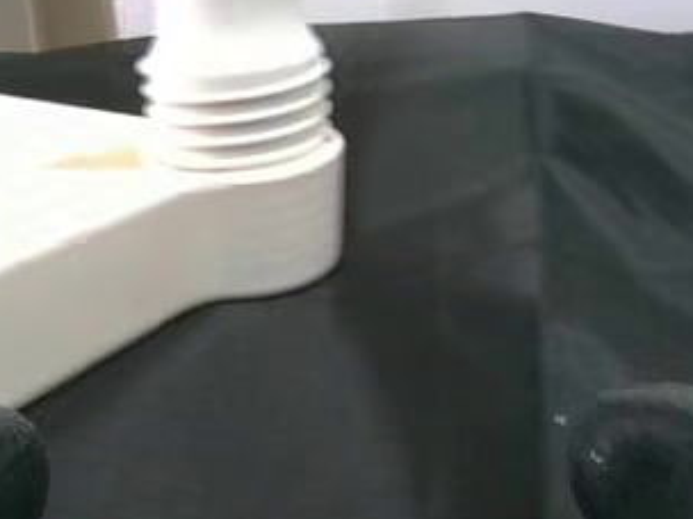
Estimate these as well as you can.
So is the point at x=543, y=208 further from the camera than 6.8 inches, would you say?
yes
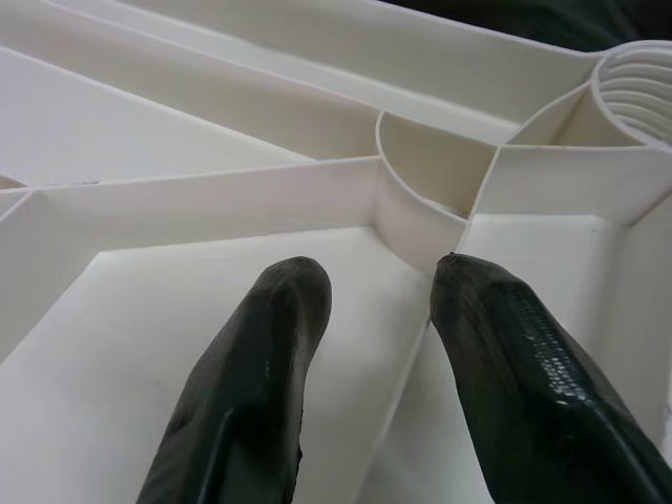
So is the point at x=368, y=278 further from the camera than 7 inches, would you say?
no
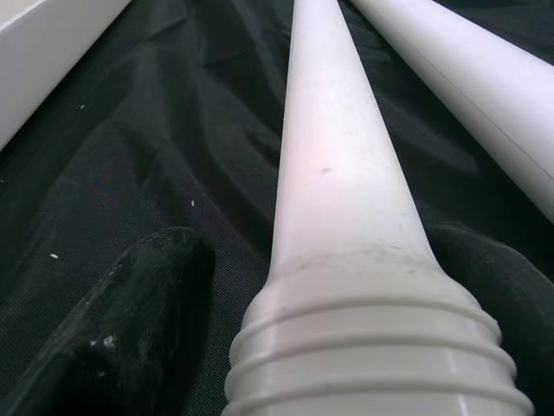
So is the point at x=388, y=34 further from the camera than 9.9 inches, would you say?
no
